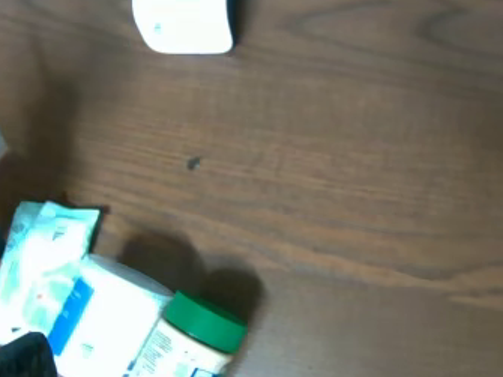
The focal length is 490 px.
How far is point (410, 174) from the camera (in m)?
0.450
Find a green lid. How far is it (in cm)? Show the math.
Pixel: (203, 322)
Endpoints: (168, 304), (240, 340)
Apparent size = √((240 - 168)² + (340 - 304)²) = 80 px
Real size ≈ 6.4 cm
Depth = focal length × real size / apparent size = 490 × 6.4 / 80 = 39.2 cm
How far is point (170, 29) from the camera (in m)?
0.461
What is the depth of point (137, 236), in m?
0.459
